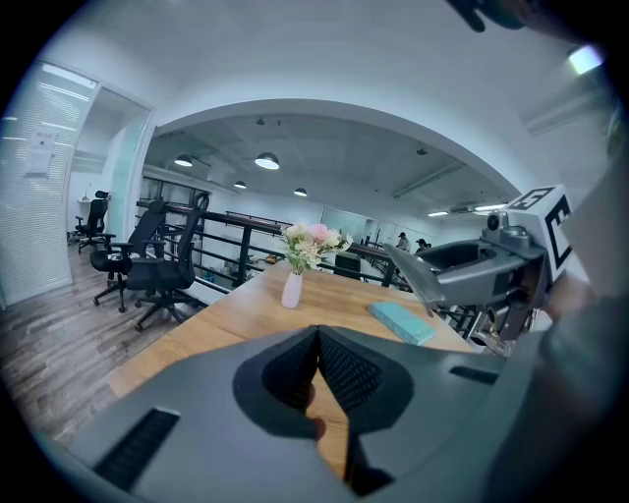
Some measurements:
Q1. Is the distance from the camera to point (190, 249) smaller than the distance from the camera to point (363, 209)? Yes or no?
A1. yes

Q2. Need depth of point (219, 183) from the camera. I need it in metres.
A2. 4.45

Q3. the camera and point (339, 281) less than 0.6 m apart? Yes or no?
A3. no

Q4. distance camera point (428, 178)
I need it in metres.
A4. 3.14

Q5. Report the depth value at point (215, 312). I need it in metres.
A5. 0.36

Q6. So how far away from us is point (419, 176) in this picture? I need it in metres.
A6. 3.35

